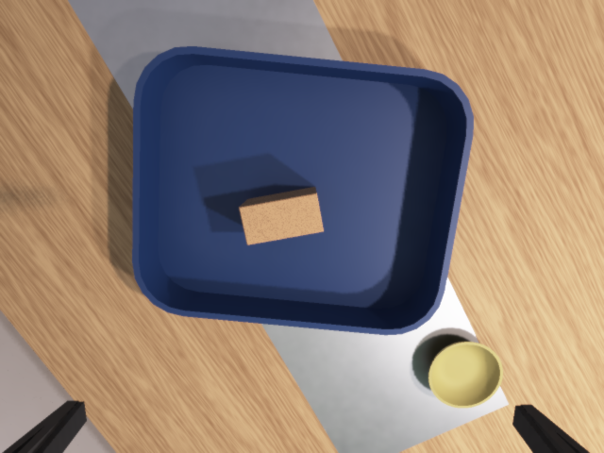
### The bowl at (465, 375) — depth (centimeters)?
~45.5 centimeters

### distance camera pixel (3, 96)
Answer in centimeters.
~40.1 centimeters

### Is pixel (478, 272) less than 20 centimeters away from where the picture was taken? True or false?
false

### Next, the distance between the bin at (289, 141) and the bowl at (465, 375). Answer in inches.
~12.9 inches

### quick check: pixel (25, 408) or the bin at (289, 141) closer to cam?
the bin at (289, 141)

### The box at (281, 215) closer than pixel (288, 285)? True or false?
true

